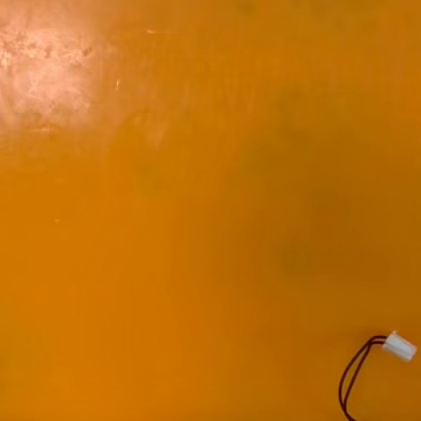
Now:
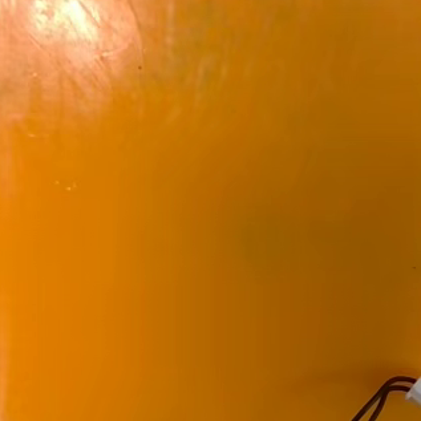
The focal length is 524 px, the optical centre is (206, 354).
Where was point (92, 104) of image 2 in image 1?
[198, 191]
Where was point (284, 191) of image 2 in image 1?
[302, 230]
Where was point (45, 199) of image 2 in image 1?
[171, 242]
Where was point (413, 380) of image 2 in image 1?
[386, 337]
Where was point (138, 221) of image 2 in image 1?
[222, 251]
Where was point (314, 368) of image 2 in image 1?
[325, 332]
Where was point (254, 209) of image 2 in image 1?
[286, 241]
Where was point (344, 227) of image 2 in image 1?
[337, 248]
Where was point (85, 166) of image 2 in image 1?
[193, 223]
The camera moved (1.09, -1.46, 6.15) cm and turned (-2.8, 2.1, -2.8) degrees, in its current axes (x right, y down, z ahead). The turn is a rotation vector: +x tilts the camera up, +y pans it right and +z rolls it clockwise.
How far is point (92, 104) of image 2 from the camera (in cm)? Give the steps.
Match in image 1: (198, 191)
Lens distortion: small
Without the rotation = (198, 191) rotated by (2.8, -2.1, 2.8) degrees = (187, 162)
Shift in x = 187 - 92 = 95 px
Pixels from centre = 187 - 206 = -19 px
Depth = (focal length * move right - pixels from centre * move ahead) / shift = (524 * 1.09 - (-19) * 6.15) / 95 = (571.16 - (-116.85)) / 95 = 688.01 / 95 = 7.2 cm
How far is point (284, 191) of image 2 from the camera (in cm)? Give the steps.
Match in image 1: (302, 230)
Lens distortion: small
Without the rotation = (302, 230) rotated by (2.8, -2.1, 2.8) degrees = (290, 208)
Shift in y = 208 - 191 = 17 px
Pixels from centre = 208 - 354 = -146 px
Depth = (focal length * move down - pixels from centre * move ahead) / shift = (524 * (-1.46) - (-146) * 6.15) / 17 = (-765.04 - (-897.9)) / 17 = 132.86 / 17 = 7.8 cm
